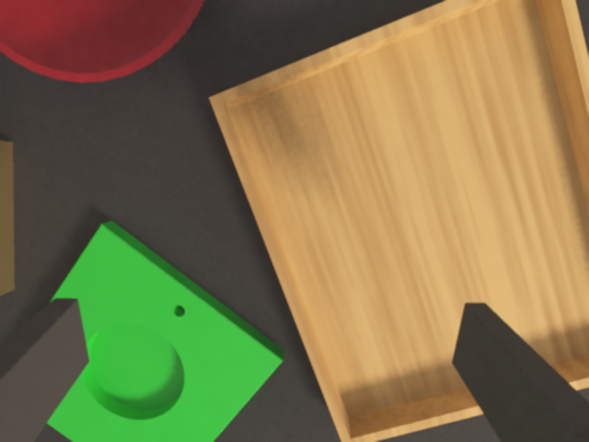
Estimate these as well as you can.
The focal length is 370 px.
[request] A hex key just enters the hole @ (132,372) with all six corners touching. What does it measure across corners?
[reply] Approximately 4.9 centimetres.
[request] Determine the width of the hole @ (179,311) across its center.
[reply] Approximately 0.5 centimetres.
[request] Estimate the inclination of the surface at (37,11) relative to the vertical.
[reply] Approximately 54°.
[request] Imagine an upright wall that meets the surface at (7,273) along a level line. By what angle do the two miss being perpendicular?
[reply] Approximately 90°.
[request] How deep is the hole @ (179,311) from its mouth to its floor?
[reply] Approximately 0.6 centimetres.
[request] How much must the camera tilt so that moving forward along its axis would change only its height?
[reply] Approximately 11°.
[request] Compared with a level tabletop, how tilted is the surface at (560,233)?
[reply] Approximately 0°.
